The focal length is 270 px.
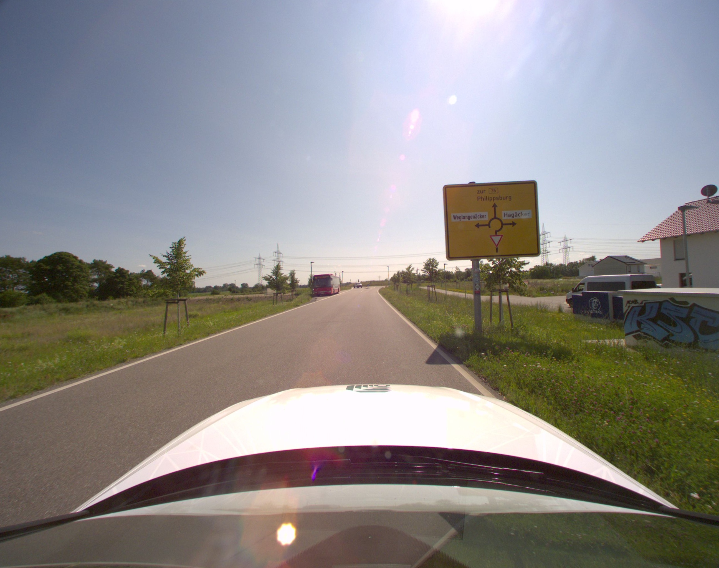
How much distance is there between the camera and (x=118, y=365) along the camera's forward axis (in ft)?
17.4

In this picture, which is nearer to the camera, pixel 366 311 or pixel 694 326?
pixel 694 326

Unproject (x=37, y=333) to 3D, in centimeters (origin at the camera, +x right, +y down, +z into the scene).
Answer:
(-2996, 465, 2466)

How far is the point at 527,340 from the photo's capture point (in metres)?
6.59

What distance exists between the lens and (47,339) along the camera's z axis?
67.0 feet

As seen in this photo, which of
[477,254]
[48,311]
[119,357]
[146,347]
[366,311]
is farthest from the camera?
[48,311]

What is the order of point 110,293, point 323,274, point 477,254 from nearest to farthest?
point 477,254, point 323,274, point 110,293

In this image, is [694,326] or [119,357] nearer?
[119,357]

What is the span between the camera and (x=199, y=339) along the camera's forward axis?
26.5ft

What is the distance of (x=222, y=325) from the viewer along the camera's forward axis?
1044 cm

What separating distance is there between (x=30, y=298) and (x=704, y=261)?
96370mm

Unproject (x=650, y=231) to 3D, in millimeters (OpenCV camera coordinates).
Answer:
(23266, -4054, 21902)

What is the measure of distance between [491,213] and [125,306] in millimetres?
71727

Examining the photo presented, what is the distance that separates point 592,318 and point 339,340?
13.0 m

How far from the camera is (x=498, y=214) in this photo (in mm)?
8669

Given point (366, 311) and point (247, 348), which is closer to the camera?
point (247, 348)

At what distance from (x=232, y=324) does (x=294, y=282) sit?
2723cm

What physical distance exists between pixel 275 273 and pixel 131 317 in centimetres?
2365

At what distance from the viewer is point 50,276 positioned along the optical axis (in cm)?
6256

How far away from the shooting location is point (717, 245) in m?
18.2

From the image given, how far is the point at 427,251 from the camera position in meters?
8.95

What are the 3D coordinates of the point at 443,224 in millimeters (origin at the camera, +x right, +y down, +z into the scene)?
(2573, -1852, 8770)

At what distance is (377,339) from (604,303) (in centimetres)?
1188
